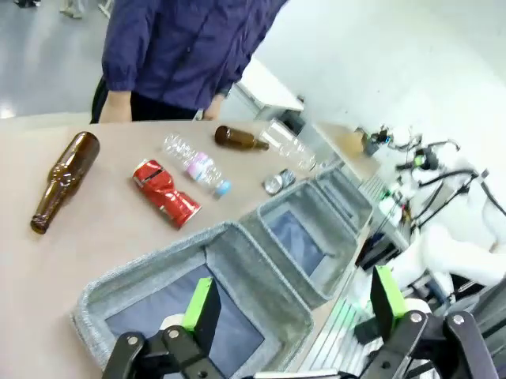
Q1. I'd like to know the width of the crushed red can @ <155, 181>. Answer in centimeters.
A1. That'd be about 4.8cm.

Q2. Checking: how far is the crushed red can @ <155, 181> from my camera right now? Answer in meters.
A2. Looks like 0.457m.

